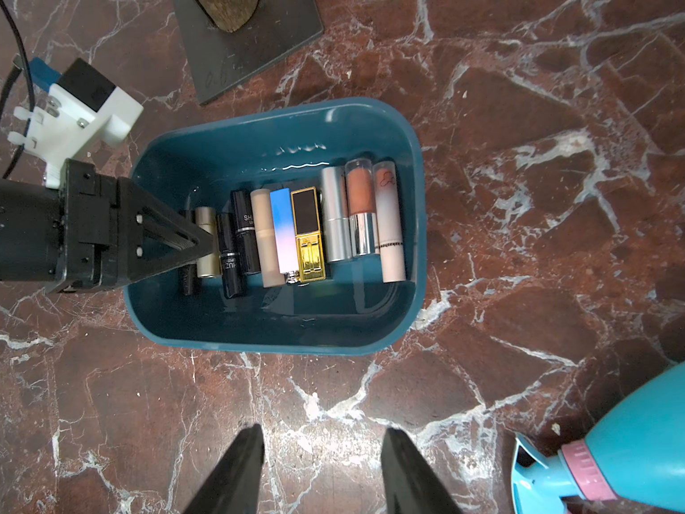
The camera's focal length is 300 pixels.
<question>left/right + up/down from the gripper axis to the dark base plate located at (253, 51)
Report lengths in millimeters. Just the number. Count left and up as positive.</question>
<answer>70, 135</answer>
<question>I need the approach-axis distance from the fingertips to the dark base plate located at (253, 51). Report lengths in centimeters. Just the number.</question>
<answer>29.9</answer>
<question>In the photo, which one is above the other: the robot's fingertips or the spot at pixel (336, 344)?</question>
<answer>the spot at pixel (336, 344)</answer>
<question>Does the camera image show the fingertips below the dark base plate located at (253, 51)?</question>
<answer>yes</answer>
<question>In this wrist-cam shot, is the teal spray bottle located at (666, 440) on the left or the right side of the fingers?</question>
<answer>right</answer>
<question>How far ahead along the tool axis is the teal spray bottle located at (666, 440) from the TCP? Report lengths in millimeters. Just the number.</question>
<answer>50</answer>
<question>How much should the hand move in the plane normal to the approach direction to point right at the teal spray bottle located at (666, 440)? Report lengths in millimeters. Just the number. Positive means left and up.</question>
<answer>-193, -68</answer>
